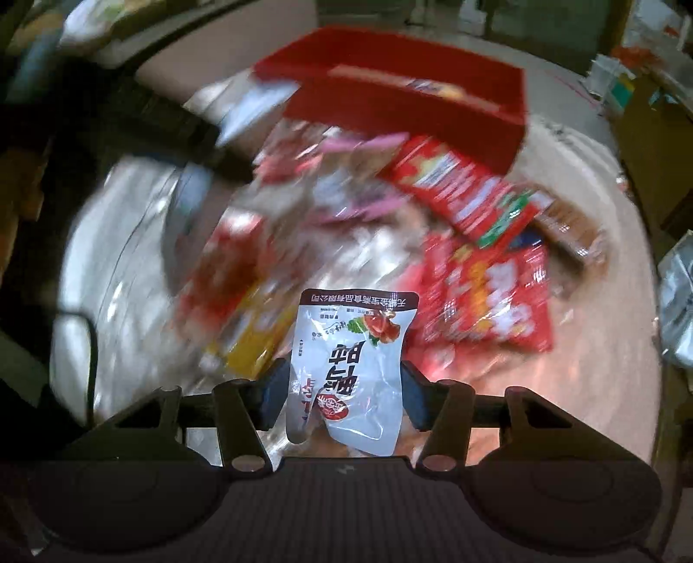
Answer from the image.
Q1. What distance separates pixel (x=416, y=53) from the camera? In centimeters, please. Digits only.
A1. 34

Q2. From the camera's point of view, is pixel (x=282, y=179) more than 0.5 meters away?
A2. nope

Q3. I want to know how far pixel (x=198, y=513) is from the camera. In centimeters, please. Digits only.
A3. 4

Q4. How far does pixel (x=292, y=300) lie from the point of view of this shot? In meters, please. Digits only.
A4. 0.22

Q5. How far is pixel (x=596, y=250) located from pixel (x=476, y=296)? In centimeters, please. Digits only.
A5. 13

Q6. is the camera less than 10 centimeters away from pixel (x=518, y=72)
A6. nope

